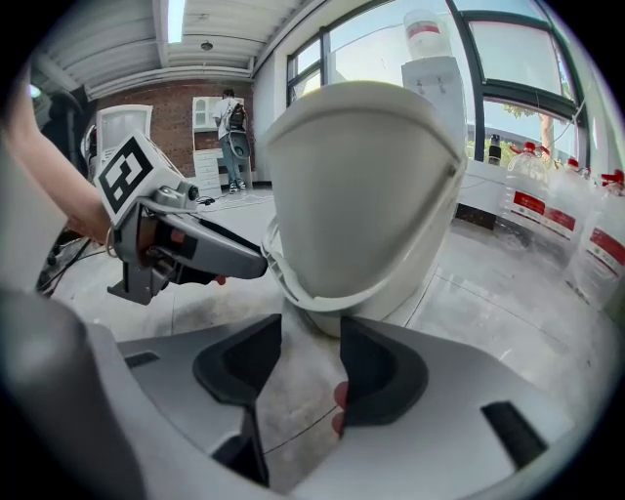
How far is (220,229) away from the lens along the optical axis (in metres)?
0.17

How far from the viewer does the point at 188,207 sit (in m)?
0.14

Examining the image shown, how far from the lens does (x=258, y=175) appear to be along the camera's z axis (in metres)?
3.04

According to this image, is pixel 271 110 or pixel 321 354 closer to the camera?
pixel 321 354

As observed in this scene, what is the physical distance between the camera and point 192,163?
2.25 meters

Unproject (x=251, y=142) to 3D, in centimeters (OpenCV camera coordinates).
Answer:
(-132.8, -231.6, 274.2)

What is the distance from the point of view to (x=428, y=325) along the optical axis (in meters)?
0.15

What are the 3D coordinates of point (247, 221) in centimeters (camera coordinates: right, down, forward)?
(-25.0, -9.8, 54.8)

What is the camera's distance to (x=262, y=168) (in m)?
2.79

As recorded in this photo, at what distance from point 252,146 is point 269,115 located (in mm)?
927

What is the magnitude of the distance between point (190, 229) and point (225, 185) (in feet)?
11.27

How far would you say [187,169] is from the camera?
7.300 feet

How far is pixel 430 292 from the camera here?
0.20 metres

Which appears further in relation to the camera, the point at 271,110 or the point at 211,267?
the point at 271,110

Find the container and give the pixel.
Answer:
[361,194]

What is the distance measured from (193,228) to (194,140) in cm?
353.2

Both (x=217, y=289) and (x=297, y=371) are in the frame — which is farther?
(x=217, y=289)

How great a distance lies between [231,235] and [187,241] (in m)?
0.07
